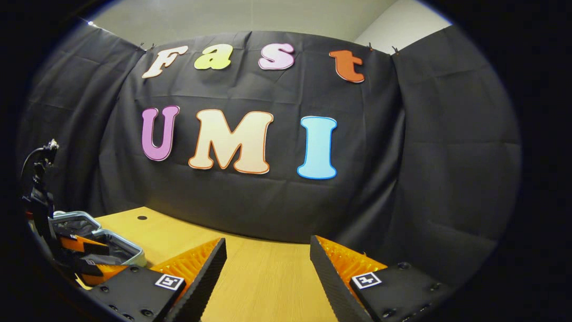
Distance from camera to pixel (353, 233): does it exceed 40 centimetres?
Yep
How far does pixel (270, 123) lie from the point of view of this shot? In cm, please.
Roughly 75.2 centimetres.
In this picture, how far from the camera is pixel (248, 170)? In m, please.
Depth: 0.724 metres.
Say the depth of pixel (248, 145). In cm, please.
Estimated at 73.3 centimetres.
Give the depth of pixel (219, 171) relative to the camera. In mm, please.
Around 711 millimetres.
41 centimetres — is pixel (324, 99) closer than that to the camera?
Nope
